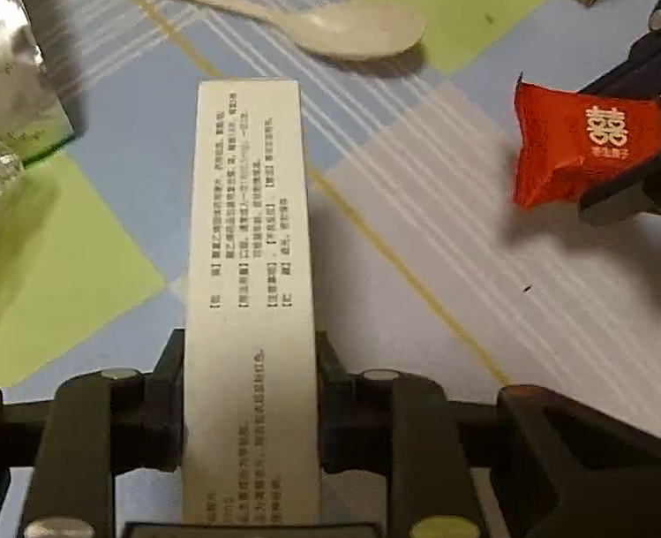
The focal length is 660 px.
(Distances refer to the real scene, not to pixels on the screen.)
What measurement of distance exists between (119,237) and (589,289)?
183 millimetres

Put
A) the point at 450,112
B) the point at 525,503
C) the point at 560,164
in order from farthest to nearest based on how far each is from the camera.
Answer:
the point at 450,112 → the point at 560,164 → the point at 525,503

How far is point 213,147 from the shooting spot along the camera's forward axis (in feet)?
0.460

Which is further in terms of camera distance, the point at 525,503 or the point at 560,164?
the point at 560,164

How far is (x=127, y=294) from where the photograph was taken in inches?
9.22

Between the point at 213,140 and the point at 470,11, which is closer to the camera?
the point at 213,140

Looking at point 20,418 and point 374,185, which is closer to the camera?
point 20,418

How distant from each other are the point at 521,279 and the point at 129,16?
0.207 metres

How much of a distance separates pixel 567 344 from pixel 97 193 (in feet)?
0.626

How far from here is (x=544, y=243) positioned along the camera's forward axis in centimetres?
25.2

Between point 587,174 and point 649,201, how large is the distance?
0.074 ft

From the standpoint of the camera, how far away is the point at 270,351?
0.393ft

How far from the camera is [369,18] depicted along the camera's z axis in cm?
27.1

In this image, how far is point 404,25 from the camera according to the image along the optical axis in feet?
0.872

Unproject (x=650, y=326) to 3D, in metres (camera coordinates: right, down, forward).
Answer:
(0.128, 0.026, 0.242)

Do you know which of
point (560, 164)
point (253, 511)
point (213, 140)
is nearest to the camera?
point (253, 511)

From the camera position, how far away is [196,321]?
0.121 metres

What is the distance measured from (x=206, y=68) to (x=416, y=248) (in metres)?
0.118

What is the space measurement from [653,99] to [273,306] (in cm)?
15.7

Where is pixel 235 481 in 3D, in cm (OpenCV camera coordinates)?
(-1.5, 3.7, 10.8)

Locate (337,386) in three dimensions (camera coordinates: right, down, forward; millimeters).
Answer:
(1, 21, 114)

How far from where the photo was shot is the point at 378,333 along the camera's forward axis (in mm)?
236

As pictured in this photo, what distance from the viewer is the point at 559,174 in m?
0.196
